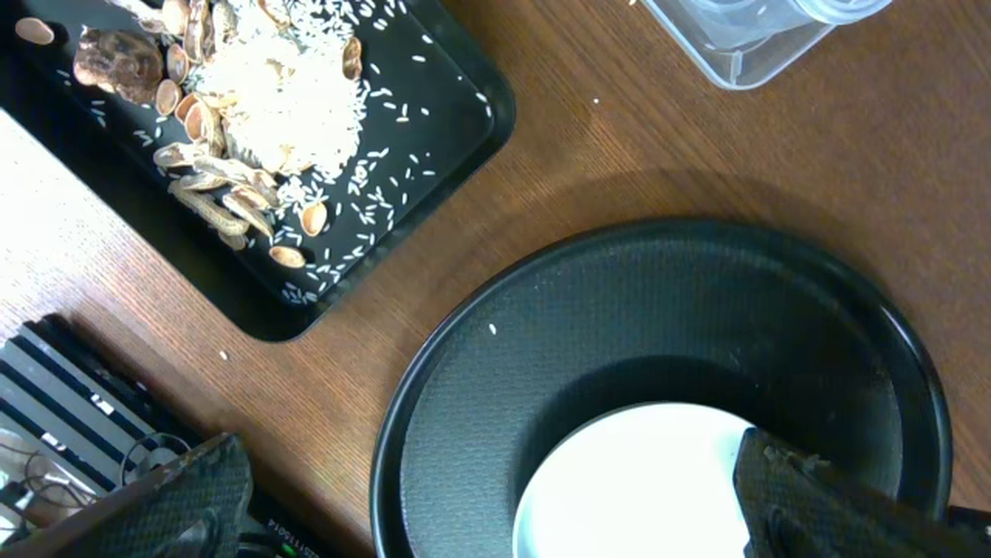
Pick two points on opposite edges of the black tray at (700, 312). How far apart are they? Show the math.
Physical span ≈ 33.1 cm
Edges: (391, 406), (928, 357)
Span in pixels = √((928 - 391)² + (406 - 357)²) = 539 px
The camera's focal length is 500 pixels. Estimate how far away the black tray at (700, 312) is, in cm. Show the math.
Depth = focal length · physical span / span in pixels = 500 · 33.1 / 539 = 30.7 cm
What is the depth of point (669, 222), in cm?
29.1
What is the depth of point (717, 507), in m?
0.334
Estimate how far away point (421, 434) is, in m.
0.323
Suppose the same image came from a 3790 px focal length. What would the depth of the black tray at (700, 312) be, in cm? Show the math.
Depth = focal length · physical span / span in pixels = 3790 · 33.1 / 539 = 232.7 cm
